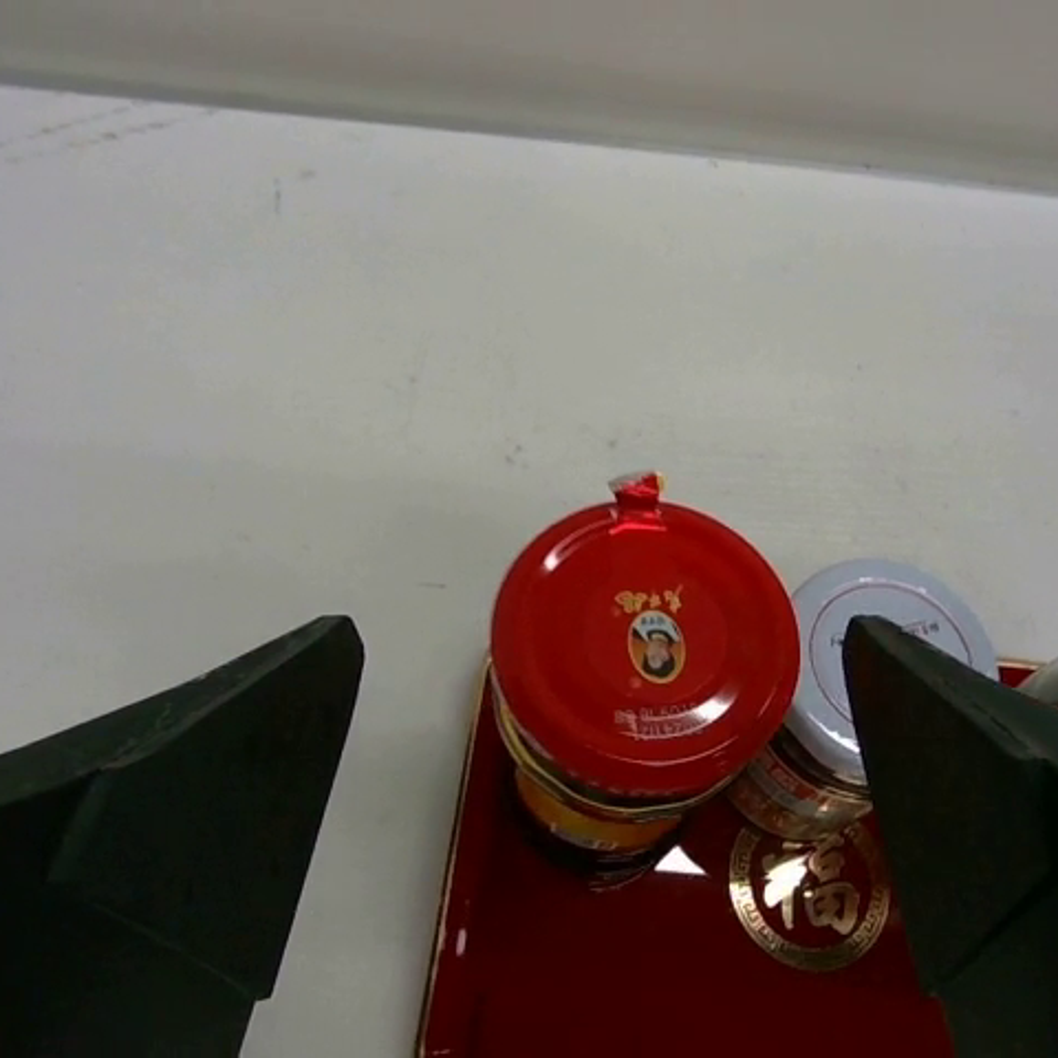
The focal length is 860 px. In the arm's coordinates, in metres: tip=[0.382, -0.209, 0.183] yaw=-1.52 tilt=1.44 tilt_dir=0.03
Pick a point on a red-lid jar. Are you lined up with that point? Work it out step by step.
Red-lid jar: pixel (644, 633)
Going straight down, the gripper lands at: (582, 694)
Offset right in the image ~ 0.013 m
Offset up in the image ~ 0.013 m
Image right, in the arm's axes = (cos(yaw), sin(yaw)) = (cos(-1.52), sin(-1.52)) = (0.051, -0.999)
Image up, in the arm's axes = (-sin(yaw), cos(yaw)) = (0.999, 0.051)
Move = offset right * image right + offset up * image up = 0.013 * (0.051, -0.999) + 0.013 * (0.999, 0.051) = (0.014, -0.012) m
Goal = tip + move = (0.382, -0.209) + (0.014, -0.012) = (0.396, -0.221) m
Distance to move = sqrt(0.014**2 + (-0.012)**2) = 0.018 m
Lined up (within 0.02 m)? 0.018 < 0.02, so yes
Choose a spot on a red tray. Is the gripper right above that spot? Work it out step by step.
Red tray: pixel (752, 948)
Going straight down, the gripper lands at: (582, 694)
Offset right in the image ~ 0.070 m
Offset up in the image ~ -0.031 m
Image right, in the arm's axes = (cos(yaw), sin(yaw)) = (cos(-1.52), sin(-1.52)) = (0.051, -0.999)
Image up, in the arm's axes = (-sin(yaw), cos(yaw)) = (0.999, 0.051)
Move = offset right * image right + offset up * image up = 0.070 * (0.051, -0.999) + (-0.031) * (0.999, 0.051) = (-0.027, -0.072) m
Goal = tip + move = (0.382, -0.209) + (-0.027, -0.072) = (0.355, -0.281) m
Distance to move = sqrt((-0.027)**2 + (-0.072)**2) = 0.077 m
Lined up (within 0.02 m)? 0.077 >= 0.02, so no
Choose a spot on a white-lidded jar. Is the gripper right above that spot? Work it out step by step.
White-lidded jar: pixel (801, 792)
Going straight down, the gripper lands at: (582, 694)
Offset right in the image ~ 0.070 m
Offset up in the image ~ 0.004 m
Image right, in the arm's axes = (cos(yaw), sin(yaw)) = (cos(-1.52), sin(-1.52)) = (0.051, -0.999)
Image up, in the arm's axes = (-sin(yaw), cos(yaw)) = (0.999, 0.051)
Move = offset right * image right + offset up * image up = 0.070 * (0.051, -0.999) + 0.004 * (0.999, 0.051) = (0.008, -0.070) m
Goal = tip + move = (0.382, -0.209) + (0.008, -0.070) = (0.390, -0.279) m
Distance to move = sqrt(0.008**2 + (-0.070)**2) = 0.070 m
Lined up (within 0.02 m)? 0.070 >= 0.02, so no
